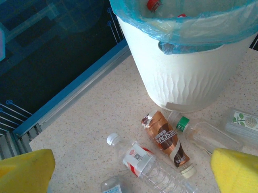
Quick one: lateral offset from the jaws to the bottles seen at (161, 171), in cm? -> right 6.7
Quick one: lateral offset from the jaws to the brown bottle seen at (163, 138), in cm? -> right 7.4
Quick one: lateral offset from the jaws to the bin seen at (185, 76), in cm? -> right 9.2
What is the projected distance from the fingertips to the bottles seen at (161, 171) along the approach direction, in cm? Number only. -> 17.0
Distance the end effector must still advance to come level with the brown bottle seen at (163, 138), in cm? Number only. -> 21.1
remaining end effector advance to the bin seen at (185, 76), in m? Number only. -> 0.187
